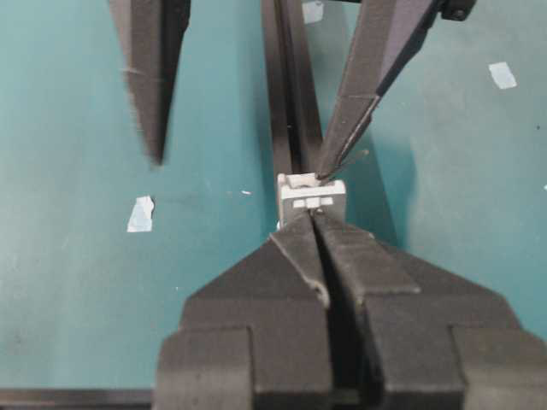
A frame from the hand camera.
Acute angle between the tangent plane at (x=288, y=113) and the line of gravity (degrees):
57
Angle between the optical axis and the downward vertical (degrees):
36
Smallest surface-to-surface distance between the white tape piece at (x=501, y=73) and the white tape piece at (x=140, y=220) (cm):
18
